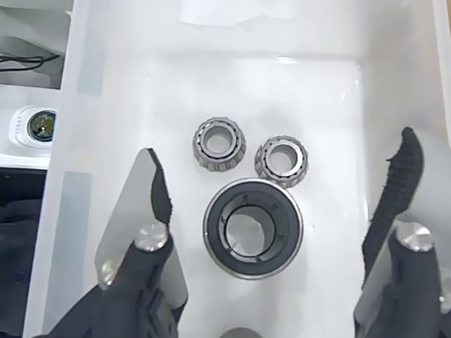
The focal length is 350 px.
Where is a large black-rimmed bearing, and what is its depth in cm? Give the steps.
Pixel: (252, 207)
Opposite edges: (232, 183), (273, 274)
Apparent span = sqrt((273 - 232)^2 + (274 - 183)^2) = 100 px
Actual span: about 5.2 cm
Depth = focal length * actual span / apparent span = 350 * 5.2 / 100 = 18.2 cm
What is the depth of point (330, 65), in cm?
27.6
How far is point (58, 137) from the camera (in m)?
0.156
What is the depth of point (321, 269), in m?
0.240
